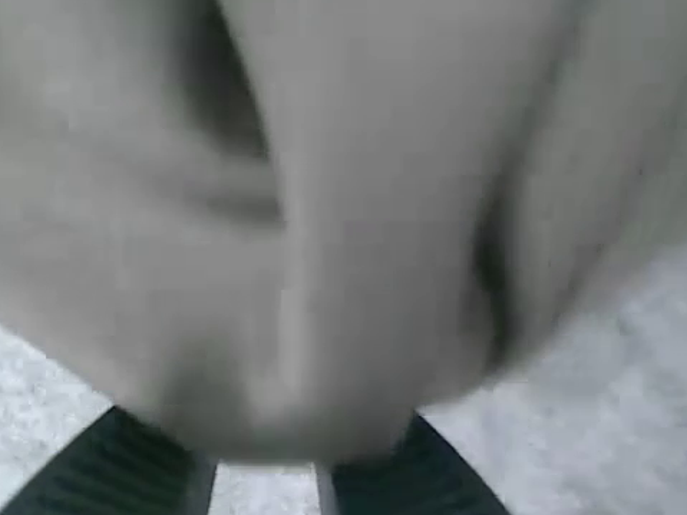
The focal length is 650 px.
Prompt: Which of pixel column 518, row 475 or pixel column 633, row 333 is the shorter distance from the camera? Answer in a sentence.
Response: From the camera's viewpoint, the closer of pixel column 518, row 475 and pixel column 633, row 333 is pixel column 633, row 333.

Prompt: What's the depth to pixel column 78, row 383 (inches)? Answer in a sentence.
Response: Pixel column 78, row 383 has a depth from the camera of 6.2 inches.

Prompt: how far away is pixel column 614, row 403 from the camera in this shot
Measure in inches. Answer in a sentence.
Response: Pixel column 614, row 403 is at a depth of 6.1 inches.

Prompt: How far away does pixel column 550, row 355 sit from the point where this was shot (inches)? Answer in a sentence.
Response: Along the camera's viewing axis, pixel column 550, row 355 is 5.7 inches out.

